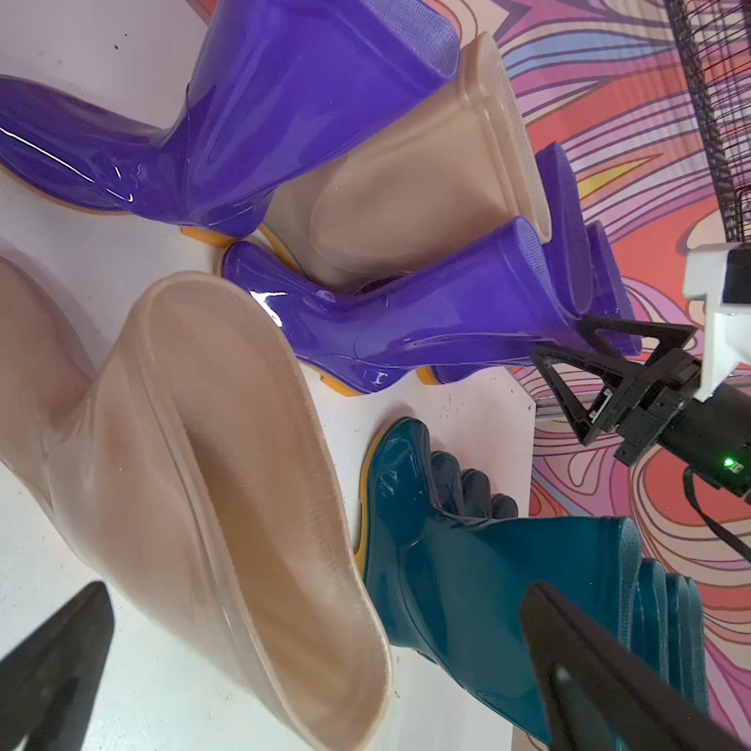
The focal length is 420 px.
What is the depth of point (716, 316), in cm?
27.0
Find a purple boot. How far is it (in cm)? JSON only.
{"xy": [310, 71], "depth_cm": 24.3}
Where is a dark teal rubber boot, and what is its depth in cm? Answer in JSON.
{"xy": [452, 569], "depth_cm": 41.3}
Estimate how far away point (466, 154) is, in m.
0.35
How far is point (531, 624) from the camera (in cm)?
9.2
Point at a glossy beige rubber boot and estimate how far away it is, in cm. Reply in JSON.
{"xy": [435, 181], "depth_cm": 36.7}
